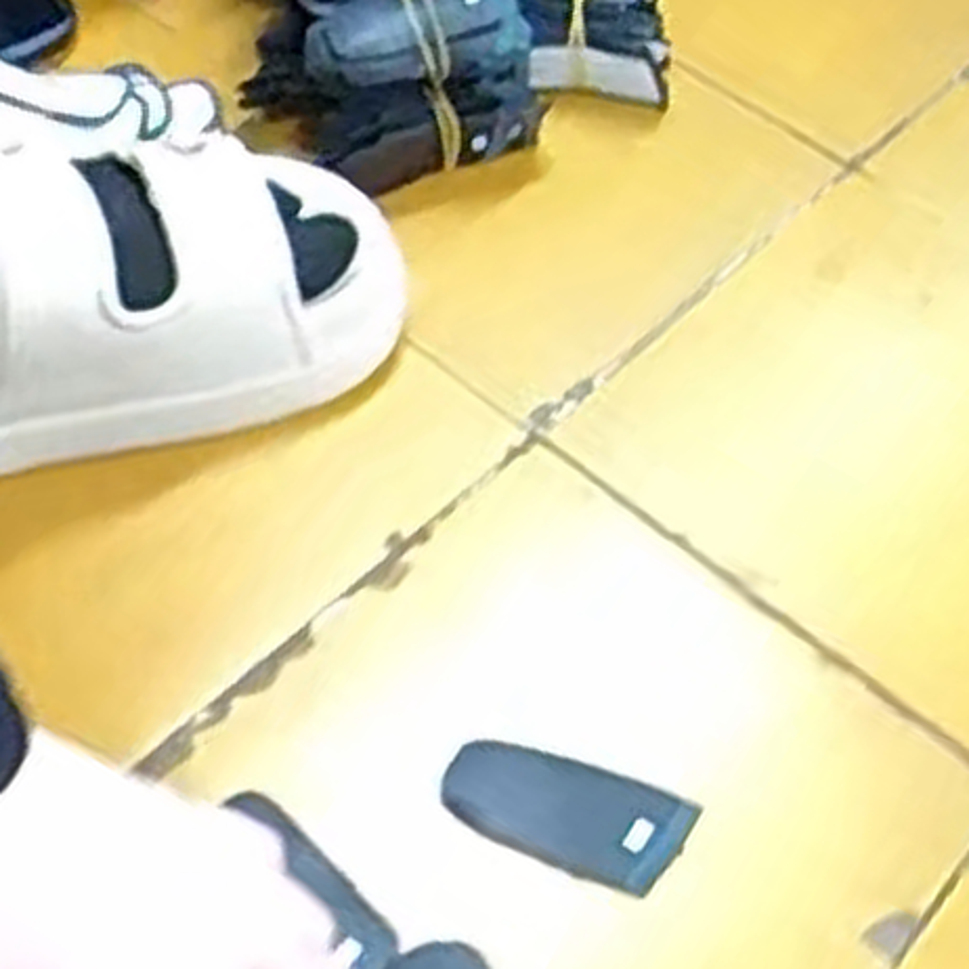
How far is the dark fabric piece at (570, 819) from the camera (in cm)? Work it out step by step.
Edges: (445, 769), (681, 854)
Real size: about 7.6 cm
Size in pixels = sqrt((681 - 445)^2 + (854 - 769)^2) = 251 px
Focal length: about 1610 px
Depth = focal length * real size / size in pixels = 1610 * 7.6 / 251 = 48.7 cm
